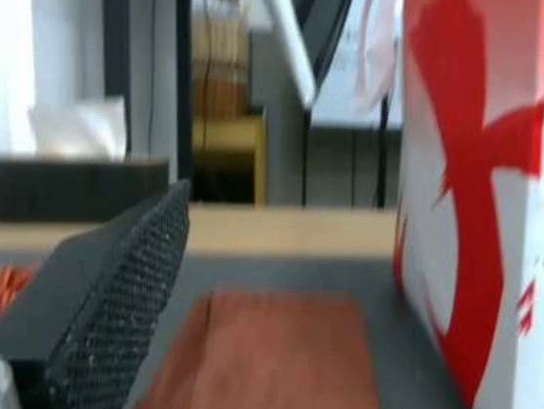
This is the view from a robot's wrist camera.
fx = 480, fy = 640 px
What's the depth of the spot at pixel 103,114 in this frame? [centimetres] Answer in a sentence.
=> The camera is 78.4 centimeters from the spot at pixel 103,114.
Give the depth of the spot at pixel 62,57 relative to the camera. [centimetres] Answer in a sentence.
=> It's roughly 108.7 centimeters from the lens.
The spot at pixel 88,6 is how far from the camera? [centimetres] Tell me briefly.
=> Around 115.0 centimeters.
